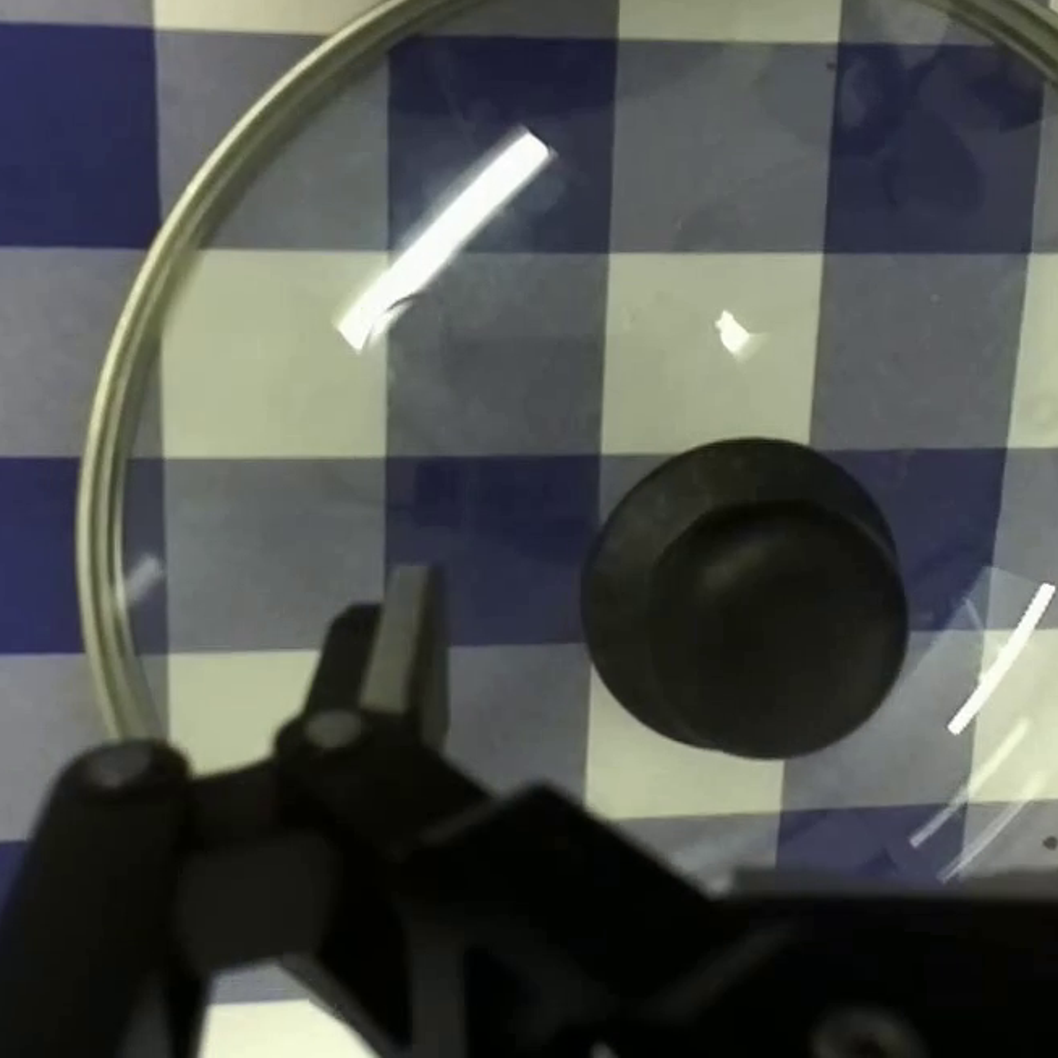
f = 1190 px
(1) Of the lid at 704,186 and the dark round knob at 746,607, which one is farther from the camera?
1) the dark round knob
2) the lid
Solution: 2
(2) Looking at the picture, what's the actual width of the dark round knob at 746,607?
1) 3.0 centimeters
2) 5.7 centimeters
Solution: 2
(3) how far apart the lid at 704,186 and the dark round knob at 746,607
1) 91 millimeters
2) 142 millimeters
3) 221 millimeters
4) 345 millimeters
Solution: 1
